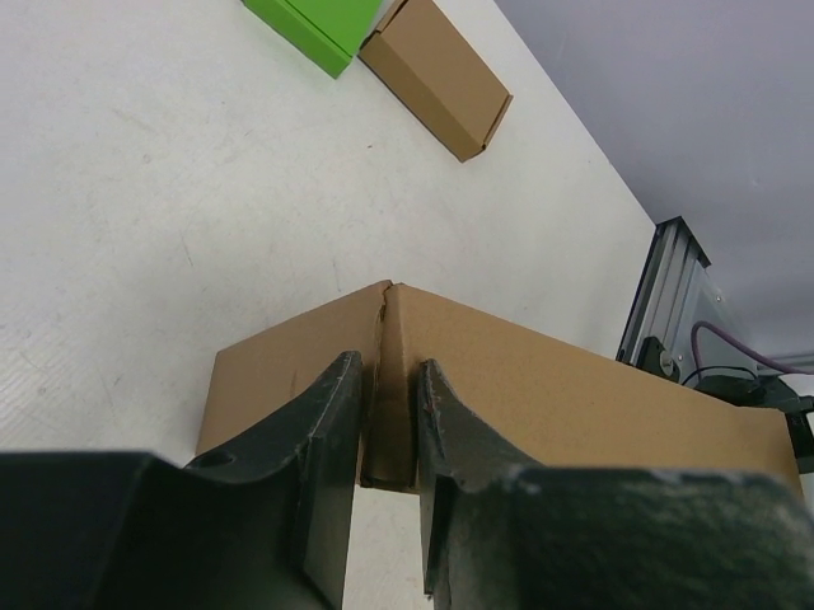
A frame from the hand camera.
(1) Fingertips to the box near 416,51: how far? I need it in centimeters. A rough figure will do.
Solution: About 34 cm.
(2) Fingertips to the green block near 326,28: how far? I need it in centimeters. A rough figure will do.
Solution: About 31 cm.
